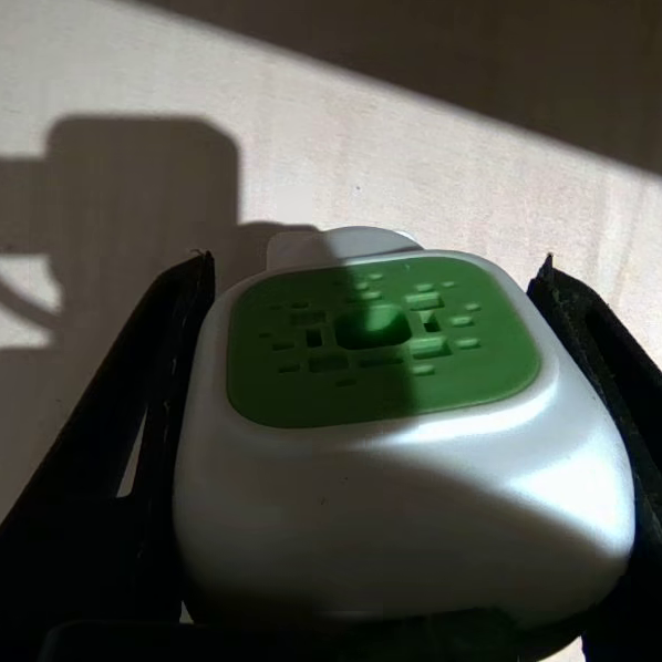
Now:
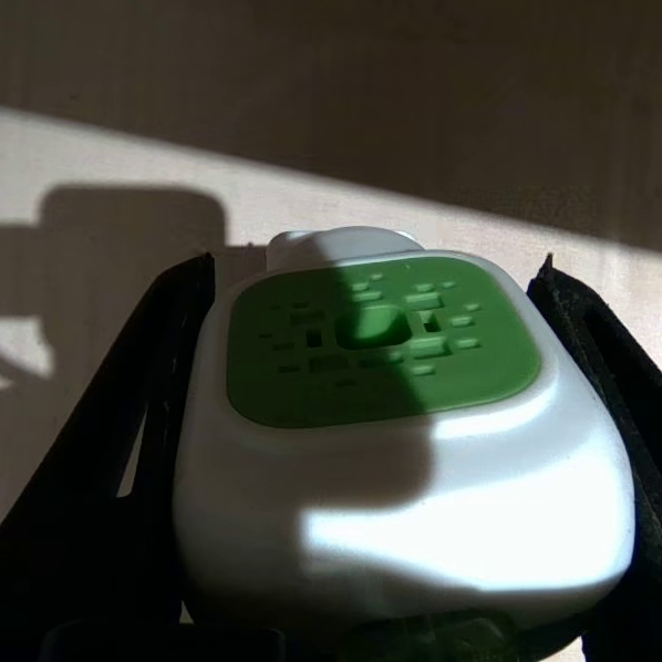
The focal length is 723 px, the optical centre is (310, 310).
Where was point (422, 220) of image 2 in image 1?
[462, 131]
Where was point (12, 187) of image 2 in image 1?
[39, 55]
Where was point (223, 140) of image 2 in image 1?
[262, 25]
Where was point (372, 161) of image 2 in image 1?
[416, 63]
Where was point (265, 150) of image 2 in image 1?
[305, 40]
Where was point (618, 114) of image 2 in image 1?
out of view
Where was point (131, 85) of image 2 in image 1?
out of view
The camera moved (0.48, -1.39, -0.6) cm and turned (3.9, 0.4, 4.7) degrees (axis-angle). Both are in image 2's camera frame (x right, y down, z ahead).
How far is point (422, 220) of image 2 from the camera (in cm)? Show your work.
Same point in image 1: (462, 131)
Lens distortion: small
Corrected for the turn = (462, 131) rotated by (-3.9, -0.4, -4.7) degrees = (442, 171)
Shift in y = 171 - 220 = -49 px
Pixels from centre = 171 - 310 = -139 px
Depth = (focal length * move down - pixels from centre * move ahead) / shift = (723 * (-1.39) - (-139) * (-0.6)) / (-49) = (-1004.97 - 83.4) / (-49) = -1088.37 / (-49) = 22.2 cm
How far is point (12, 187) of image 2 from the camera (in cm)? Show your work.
Same point in image 1: (39, 55)
Lens distortion: small
Corrected for the turn = (39, 55) rotated by (-3.9, -0.4, -4.7) degrees = (21, 131)
Shift in y = 131 - 187 = -56 px
Pixels from centre = 131 - 310 = -179 px
Depth = (focal length * move down - pixels from centre * move ahead) / shift = (723 * (-1.39) - (-179) * (-0.6)) / (-56) = (-1004.97 - 107.4) / (-56) = -1112.37 / (-56) = 19.9 cm
